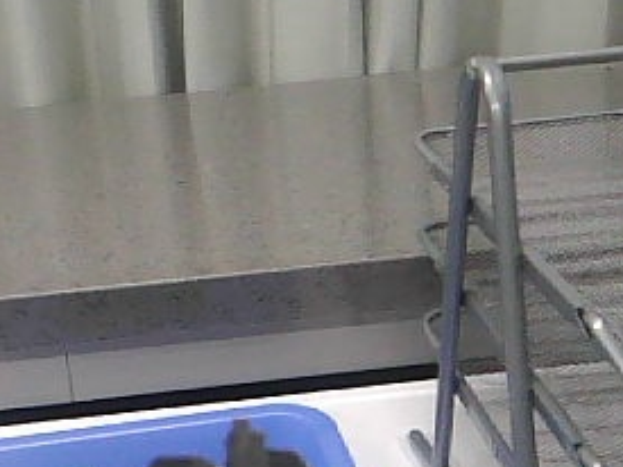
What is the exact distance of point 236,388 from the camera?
77.5 cm

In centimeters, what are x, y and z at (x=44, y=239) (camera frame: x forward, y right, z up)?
(82.5, -20.2, -0.4)

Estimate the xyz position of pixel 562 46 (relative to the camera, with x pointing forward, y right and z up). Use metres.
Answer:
(1.344, 0.292, 0.218)

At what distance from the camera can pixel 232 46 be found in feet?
4.24

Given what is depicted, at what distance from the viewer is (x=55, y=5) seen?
1236mm

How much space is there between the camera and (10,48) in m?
1.23

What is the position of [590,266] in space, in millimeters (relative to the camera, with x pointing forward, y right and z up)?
(563, 137, -17)

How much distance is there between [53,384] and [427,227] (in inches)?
11.15

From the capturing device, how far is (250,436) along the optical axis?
123mm

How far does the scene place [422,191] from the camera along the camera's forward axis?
0.89 metres

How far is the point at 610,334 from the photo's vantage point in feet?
1.34

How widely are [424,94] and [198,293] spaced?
0.55 metres

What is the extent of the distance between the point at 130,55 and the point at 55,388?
594mm

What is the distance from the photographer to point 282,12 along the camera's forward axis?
125.9 cm

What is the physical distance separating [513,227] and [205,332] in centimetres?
32.8

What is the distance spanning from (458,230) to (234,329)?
0.23 m

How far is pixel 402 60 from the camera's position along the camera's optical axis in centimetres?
131.4
